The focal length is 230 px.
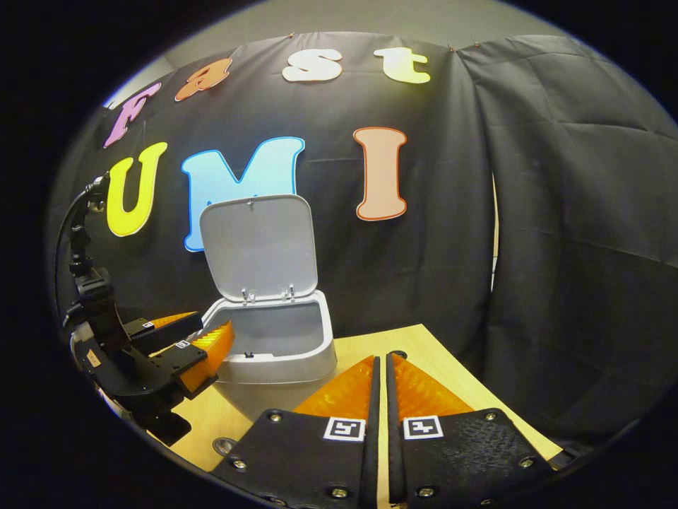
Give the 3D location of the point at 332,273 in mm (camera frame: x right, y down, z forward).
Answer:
(-19, 60, 622)

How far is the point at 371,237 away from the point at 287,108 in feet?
1.62

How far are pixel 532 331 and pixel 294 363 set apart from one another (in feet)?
2.19

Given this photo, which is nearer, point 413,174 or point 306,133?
point 306,133

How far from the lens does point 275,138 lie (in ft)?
1.64

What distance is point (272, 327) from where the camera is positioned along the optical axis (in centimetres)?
41.9

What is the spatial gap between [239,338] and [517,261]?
2.432ft

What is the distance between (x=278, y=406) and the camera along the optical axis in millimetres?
240

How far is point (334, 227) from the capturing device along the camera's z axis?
1.909 ft

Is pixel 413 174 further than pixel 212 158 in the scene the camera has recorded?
Yes

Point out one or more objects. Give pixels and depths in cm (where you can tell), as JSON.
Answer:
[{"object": "cable", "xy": [66, 215]}, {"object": "bin", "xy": [277, 346], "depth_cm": 43.8}]

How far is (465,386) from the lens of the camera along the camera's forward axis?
1.203ft

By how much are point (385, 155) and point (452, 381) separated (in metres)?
0.68

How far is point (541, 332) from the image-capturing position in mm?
417

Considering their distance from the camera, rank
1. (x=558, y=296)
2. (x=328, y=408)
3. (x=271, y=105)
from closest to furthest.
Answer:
(x=328, y=408) → (x=558, y=296) → (x=271, y=105)

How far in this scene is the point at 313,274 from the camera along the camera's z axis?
39.7cm

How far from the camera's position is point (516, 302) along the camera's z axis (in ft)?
1.67

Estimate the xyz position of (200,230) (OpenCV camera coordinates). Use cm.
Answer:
(-23.7, -4.6, 32.8)
